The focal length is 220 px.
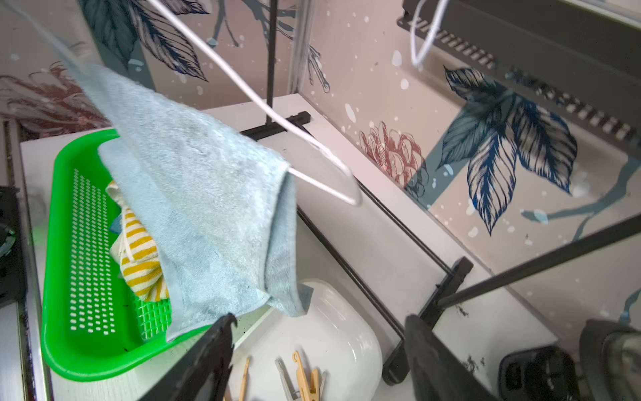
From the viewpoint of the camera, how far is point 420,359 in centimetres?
8.1

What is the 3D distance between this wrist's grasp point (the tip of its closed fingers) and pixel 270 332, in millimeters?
303

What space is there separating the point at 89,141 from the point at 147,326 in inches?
12.00

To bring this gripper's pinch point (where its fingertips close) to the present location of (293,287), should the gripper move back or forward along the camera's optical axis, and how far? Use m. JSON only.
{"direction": "forward", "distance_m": 0.107}

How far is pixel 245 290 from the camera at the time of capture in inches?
10.80

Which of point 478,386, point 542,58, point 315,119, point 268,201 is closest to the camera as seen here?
point 478,386

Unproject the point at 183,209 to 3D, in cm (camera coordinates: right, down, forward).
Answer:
(-15.3, 1.2, 25.4)

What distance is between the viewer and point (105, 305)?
0.998ft

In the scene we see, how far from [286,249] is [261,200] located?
43 mm

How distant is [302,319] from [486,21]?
484 millimetres

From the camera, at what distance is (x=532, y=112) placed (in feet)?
1.383

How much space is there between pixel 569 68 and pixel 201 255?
499mm

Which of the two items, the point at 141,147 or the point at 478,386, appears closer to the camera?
the point at 478,386

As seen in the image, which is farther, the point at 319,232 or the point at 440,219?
the point at 440,219

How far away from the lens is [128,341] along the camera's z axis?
30.3 centimetres

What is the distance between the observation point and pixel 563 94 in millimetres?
280

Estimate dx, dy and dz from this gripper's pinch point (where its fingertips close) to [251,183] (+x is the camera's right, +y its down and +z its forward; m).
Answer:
(-0.048, -0.060, 0.064)

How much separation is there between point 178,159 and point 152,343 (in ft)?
0.622

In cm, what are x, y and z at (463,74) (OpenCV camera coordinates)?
(31.1, -24.7, 48.3)

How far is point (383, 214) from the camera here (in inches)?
22.14

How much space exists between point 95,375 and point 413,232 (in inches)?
22.30

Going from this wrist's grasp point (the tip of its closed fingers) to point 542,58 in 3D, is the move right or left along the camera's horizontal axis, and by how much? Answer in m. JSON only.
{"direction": "right", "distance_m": 0.273}

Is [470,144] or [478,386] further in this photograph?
[470,144]

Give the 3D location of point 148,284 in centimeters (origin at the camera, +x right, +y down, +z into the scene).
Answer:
(-24.0, 11.3, 31.5)

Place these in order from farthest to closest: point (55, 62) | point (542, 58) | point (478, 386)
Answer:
1. point (55, 62)
2. point (542, 58)
3. point (478, 386)

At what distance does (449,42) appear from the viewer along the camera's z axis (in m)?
0.356

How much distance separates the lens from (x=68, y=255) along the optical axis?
0.914 feet
